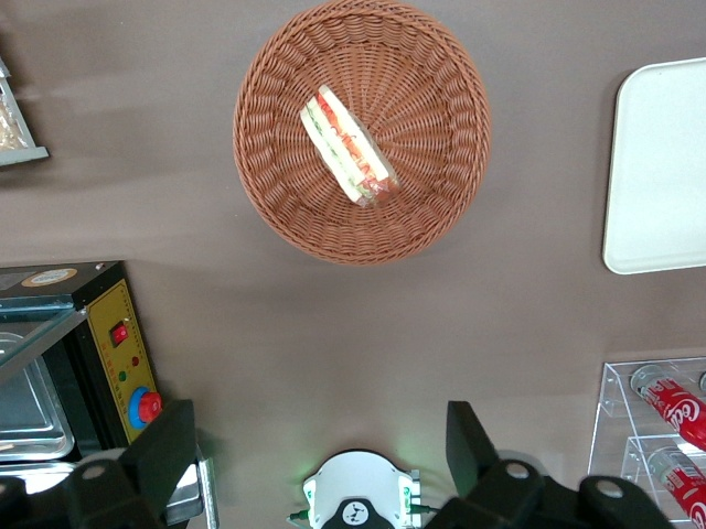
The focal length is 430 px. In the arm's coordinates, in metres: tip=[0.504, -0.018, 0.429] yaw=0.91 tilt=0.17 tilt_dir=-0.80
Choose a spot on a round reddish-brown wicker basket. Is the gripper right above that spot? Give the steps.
Round reddish-brown wicker basket: pixel (277, 165)
Where the gripper would land: (351, 204)
Gap right in the image ≈ -0.093 m
Gap up in the image ≈ 0.050 m
Image right, in the arm's axes = (cos(yaw), sin(yaw)) = (cos(0.91), sin(0.91)) = (0.614, 0.790)
Image up, in the arm's axes = (-sin(yaw), cos(yaw)) = (-0.790, 0.614)
Move = gap right · image right + gap up · image up = -0.093 · (0.614, 0.790) + 0.050 · (-0.790, 0.614) = (-0.097, -0.043) m
Target = tip + move = (0.504, -0.018) + (-0.097, -0.043) = (0.407, -0.061) m
Length of the move = √((-0.097)² + (-0.043)²) = 0.106 m
Lined up (within 0.02 m)? 0.106 ≥ 0.02, so no
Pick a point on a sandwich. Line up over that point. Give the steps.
Sandwich: pixel (348, 146)
Where the gripper would land: (351, 204)
Gap right in the image ≈ -0.001 m
Gap up in the image ≈ 0.078 m
Image right, in the arm's axes = (cos(yaw), sin(yaw)) = (cos(0.91), sin(0.91)) = (0.614, 0.790)
Image up, in the arm's axes = (-sin(yaw), cos(yaw)) = (-0.790, 0.614)
Move = gap right · image right + gap up · image up = -0.001 · (0.614, 0.790) + 0.078 · (-0.790, 0.614) = (-0.062, 0.047) m
Target = tip + move = (0.504, -0.018) + (-0.062, 0.047) = (0.442, 0.029) m
Length of the move = √((-0.062)² + 0.047²) = 0.078 m
Already lined up (within 0.02 m)? 0.078 ≥ 0.02, so no
